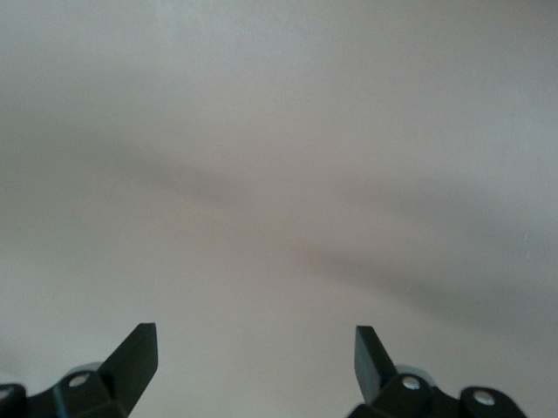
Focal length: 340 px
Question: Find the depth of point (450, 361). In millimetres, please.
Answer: 408 millimetres

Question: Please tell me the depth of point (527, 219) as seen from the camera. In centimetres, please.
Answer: 34.3 centimetres

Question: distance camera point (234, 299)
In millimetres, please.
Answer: 433 millimetres

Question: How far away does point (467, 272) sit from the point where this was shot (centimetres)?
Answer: 37.1 centimetres

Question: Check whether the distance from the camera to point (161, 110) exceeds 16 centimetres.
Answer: yes

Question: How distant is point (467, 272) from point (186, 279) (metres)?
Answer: 0.337 metres

